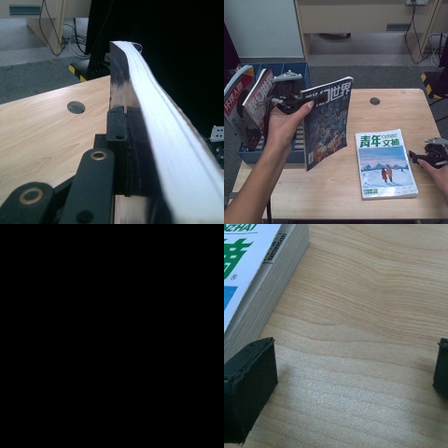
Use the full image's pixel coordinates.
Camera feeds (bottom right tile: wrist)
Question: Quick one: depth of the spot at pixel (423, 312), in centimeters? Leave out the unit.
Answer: 12.0

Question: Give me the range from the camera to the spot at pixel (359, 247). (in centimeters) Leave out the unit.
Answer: 14.9

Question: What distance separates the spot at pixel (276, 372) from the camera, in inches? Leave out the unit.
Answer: 4.0

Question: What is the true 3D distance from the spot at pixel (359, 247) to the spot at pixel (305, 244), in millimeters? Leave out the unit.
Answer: 39

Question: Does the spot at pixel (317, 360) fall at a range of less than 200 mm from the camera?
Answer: Yes.

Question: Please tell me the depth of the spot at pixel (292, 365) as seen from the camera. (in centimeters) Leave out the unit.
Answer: 10.6

